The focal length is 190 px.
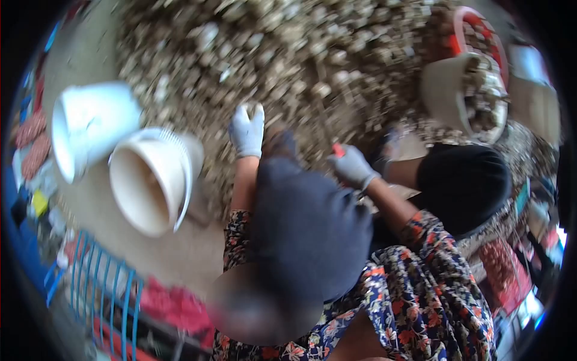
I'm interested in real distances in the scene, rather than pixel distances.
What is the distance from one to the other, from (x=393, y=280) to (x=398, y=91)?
502mm

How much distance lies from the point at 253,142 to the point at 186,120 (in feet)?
1.158

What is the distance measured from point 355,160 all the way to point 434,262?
0.252 m

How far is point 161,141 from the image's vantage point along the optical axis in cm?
42.8

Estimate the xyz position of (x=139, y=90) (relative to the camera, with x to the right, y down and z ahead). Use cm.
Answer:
(-53.7, -34.6, 42.8)

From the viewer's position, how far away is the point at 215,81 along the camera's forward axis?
1.438 feet

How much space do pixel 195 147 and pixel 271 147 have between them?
264 mm

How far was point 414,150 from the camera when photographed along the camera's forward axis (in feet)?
1.745

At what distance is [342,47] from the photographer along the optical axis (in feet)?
1.265

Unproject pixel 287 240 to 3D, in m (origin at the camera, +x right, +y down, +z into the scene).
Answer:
(-0.001, 0.039, 0.132)

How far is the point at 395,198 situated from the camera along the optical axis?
1.019 feet

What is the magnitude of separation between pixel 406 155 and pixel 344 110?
26.7cm

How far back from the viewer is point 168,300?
3.771ft

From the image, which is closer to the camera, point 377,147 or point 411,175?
point 411,175

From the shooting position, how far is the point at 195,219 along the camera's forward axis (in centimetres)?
75.1

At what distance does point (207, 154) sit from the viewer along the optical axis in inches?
23.57

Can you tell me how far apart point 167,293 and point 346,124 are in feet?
5.862

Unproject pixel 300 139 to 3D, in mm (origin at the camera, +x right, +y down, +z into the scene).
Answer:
(34, -145, 557)

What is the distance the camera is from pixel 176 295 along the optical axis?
45.30 inches
